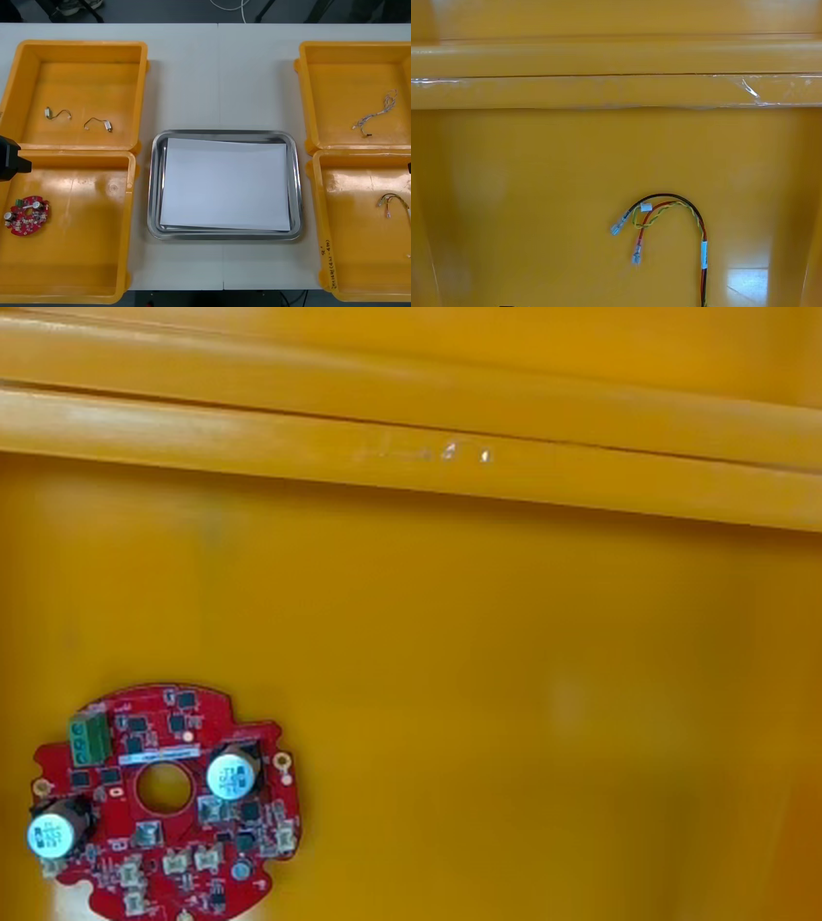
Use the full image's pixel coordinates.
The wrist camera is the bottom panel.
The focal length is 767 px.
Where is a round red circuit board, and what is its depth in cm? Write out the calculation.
Pixel: (162, 809)
Endpoints: (33, 807), (298, 807)
Size in the image = 298 - 33 = 265 px
Actual size ≈ 9.0 cm
Distance = focal length × actual size / size in the image = 767 × 9.0 / 265 = 26.0 cm
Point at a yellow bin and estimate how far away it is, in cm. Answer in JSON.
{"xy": [535, 687], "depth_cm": 27.6}
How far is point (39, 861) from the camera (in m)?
0.259
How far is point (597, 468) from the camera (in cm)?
19.3
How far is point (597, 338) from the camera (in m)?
0.245
